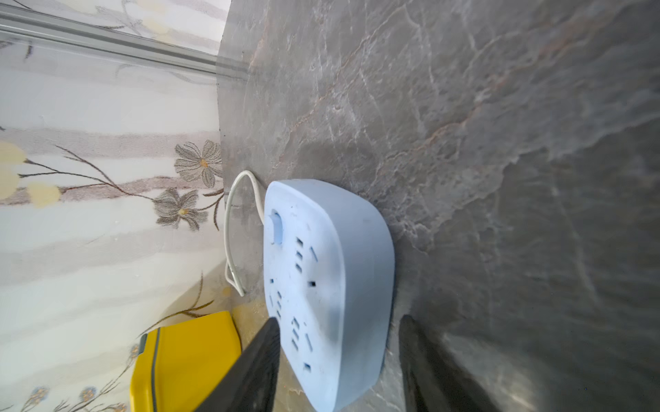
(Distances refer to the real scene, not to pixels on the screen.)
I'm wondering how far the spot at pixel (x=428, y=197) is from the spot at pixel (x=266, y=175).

about 19.6 centimeters

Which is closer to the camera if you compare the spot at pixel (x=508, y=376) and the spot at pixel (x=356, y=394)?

the spot at pixel (x=508, y=376)

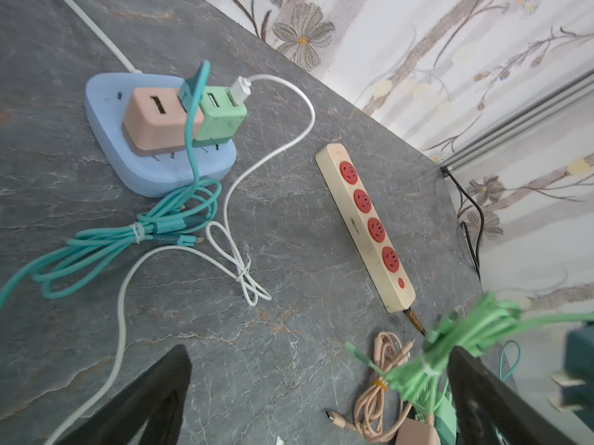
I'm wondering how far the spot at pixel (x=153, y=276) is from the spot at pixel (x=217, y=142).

about 11.9 centimeters

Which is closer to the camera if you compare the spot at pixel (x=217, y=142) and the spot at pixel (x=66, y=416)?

the spot at pixel (x=66, y=416)

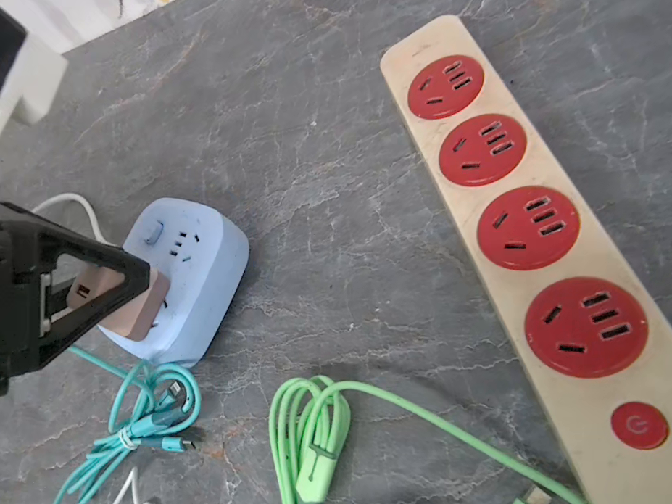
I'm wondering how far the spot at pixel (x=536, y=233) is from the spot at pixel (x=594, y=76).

about 10.3 centimeters

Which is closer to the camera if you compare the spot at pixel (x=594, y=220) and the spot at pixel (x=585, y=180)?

the spot at pixel (x=594, y=220)

